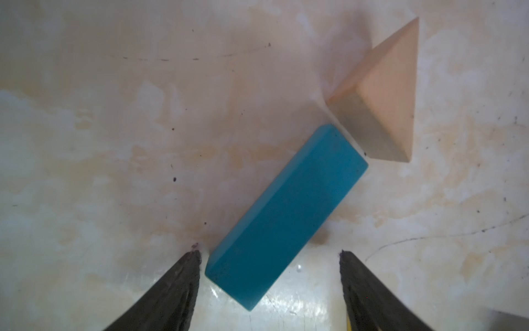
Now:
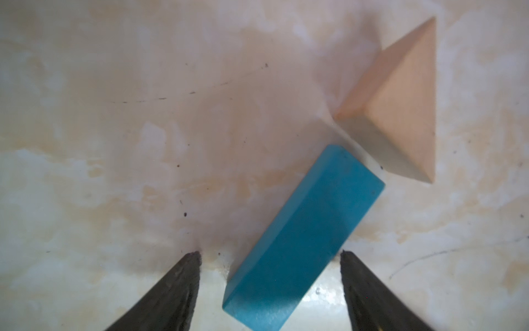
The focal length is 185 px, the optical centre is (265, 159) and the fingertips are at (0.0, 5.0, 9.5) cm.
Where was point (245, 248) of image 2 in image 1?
[231, 219]
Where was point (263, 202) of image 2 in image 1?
[254, 175]
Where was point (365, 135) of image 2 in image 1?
[353, 116]
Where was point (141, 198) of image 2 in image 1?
[129, 157]
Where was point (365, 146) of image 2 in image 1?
[352, 131]
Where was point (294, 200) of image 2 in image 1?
[284, 173]
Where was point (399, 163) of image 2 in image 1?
[381, 144]
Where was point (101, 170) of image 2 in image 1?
[90, 124]
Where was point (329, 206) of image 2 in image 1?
[318, 178]
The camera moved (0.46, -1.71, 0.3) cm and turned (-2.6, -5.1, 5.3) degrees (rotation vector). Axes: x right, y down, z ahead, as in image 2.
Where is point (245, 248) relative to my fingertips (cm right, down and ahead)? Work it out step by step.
In image 1: (231, 219)
Lens distortion: small
Without the rotation = (231, 219) rotated by (2.6, 5.1, -5.3) degrees = (253, 211)
Parallax in y = 211 − 248 = -37 px
Pixels from centre = 211 − 159 = 52 px
Depth = (focal length × move down − pixels from centre × move ahead) ÷ parallax = (185 × (-1.71) − 52 × 0.3) ÷ (-37) = (-316.35 − 15.6) ÷ (-37) = -331.95 ÷ (-37) = 9.0 cm
Right of the camera ≈ -1.0 cm
Down from the camera ≈ 4.1 cm
Offset = (right, down, depth) − fingertips = (-1.0, 4.1, 9.0) − (0.0, 5.0, 9.5) = (-1.0, -0.9, -0.5) cm
Is that point where the fingertips would close? maybe
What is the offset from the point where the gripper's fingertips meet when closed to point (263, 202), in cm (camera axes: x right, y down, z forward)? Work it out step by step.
In image 1: (254, 175)
Lens distortion: small
Without the rotation = (254, 175) rotated by (2.6, 5.1, -5.3) degrees = (272, 167)
Parallax in y = 167 − 202 = -35 px
Pixels from centre = 167 − 159 = 8 px
Depth = (focal length × move down − pixels from centre × move ahead) ÷ parallax = (185 × (-1.71) − 8 × 0.3) ÷ (-35) = (-316.35 − 2.4) ÷ (-35) = -318.75 ÷ (-35) = 9.1 cm
Right of the camera = (x − centre x) × depth ÷ focal length = (263 − 265) × 9.1 ÷ 185 = -0.1 cm
Down from the camera = (y − centre y) × depth ÷ focal length = (202 − 159) × 9.1 ÷ 185 = 2.1 cm
Offset = (right, down, depth) − fingertips = (-0.1, 2.1, 9.1) − (0.0, 5.0, 9.5) = (-0.1, -2.9, -0.4) cm
Is that point where the fingertips would close? no
